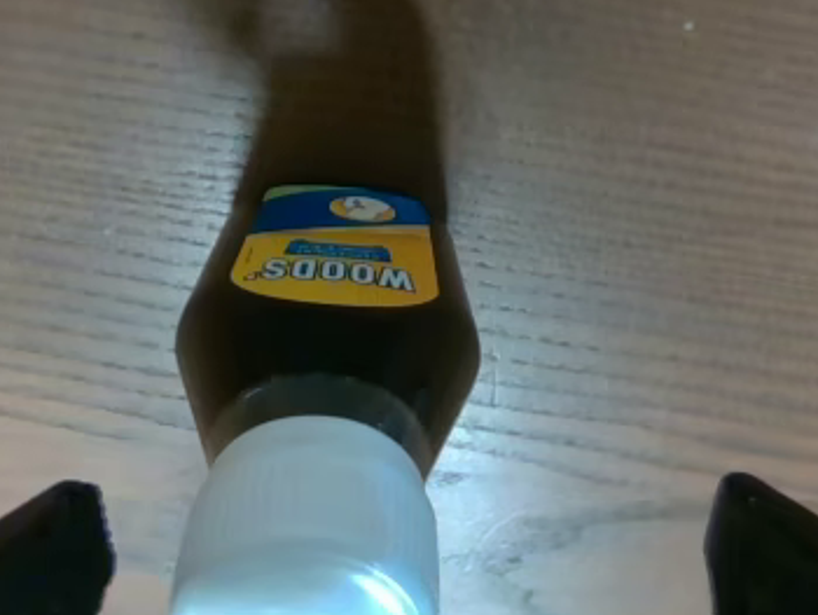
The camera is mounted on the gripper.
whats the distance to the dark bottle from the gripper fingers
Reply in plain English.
Around 2.9 centimetres, I'd say.

